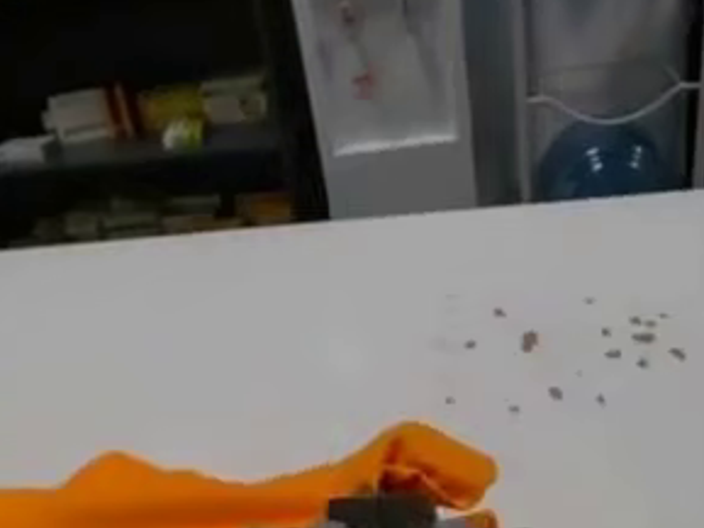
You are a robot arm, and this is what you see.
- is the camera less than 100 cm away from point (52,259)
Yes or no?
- yes
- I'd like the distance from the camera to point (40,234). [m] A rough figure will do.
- 2.03 m
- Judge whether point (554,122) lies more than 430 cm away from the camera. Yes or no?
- no
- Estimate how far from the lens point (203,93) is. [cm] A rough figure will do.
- 184 cm
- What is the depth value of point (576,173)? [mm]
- 1688 mm
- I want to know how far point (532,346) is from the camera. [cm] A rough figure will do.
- 40 cm
